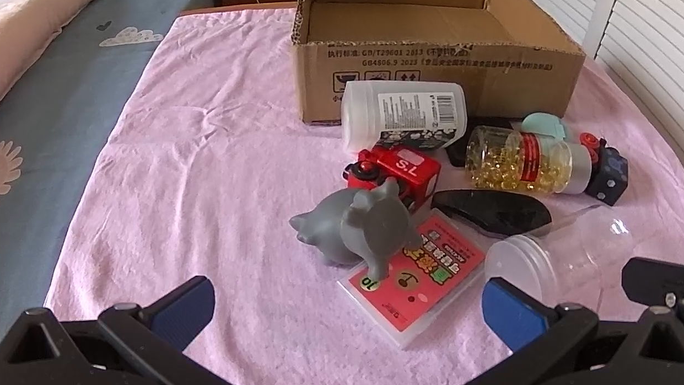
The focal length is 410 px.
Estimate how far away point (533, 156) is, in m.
0.262
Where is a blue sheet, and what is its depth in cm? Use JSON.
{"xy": [18, 239], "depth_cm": 33.4}
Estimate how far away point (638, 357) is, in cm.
6.0
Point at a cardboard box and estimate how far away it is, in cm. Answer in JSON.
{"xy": [367, 20], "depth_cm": 45.8}
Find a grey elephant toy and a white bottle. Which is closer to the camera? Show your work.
Grey elephant toy: at (355, 224), depth ≈ 19.7 cm
White bottle: at (419, 115), depth ≈ 26.9 cm
Comparison: 19.7 < 26.9
Closer: grey elephant toy
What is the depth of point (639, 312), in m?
0.217
